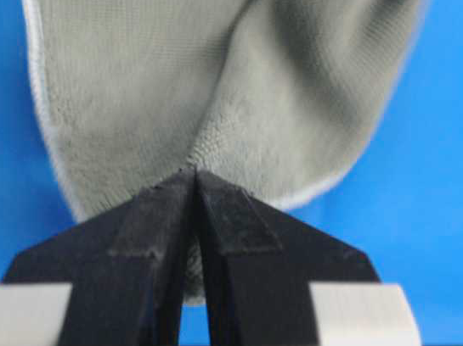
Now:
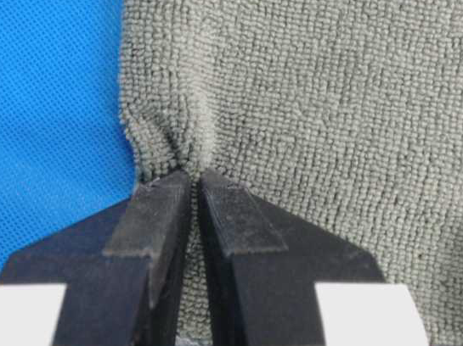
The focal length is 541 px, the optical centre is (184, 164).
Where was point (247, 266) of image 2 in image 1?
on the gripper
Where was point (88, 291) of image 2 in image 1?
on the gripper
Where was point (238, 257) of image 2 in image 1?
on the gripper
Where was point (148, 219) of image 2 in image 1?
on the gripper
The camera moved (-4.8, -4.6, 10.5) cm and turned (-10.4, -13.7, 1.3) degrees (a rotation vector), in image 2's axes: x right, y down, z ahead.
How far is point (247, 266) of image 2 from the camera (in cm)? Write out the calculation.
In image 1: it moves with the camera, so can't triangulate
Depth ≈ 7.8 cm
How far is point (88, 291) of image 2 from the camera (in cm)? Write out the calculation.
In image 1: it moves with the camera, so can't triangulate
Depth ≈ 7.2 cm
